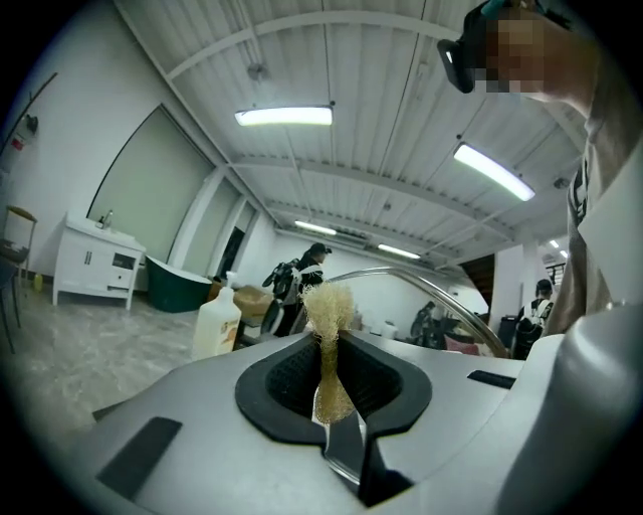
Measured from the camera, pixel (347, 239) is 4.8 meters away.
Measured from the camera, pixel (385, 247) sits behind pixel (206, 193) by 2.0 meters.
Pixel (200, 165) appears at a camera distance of 2.1 meters.
